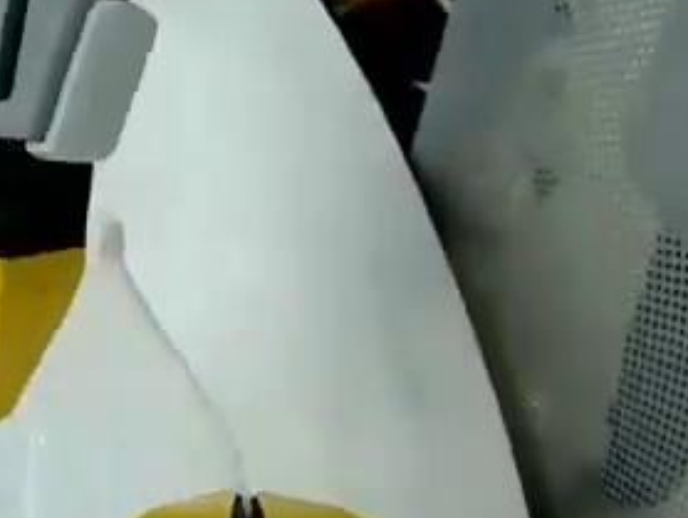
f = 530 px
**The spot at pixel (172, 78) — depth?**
Somewhere near 38.9 cm.

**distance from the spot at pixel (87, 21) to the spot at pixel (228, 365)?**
Looks like 18.4 cm.

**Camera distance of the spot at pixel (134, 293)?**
Roughly 27.4 cm from the viewpoint.

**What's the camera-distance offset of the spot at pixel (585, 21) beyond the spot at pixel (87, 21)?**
Something like 9.0 cm.

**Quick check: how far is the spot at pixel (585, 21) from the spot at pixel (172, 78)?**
Roughly 32.7 cm.

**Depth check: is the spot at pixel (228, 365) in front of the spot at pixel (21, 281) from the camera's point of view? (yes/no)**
No.

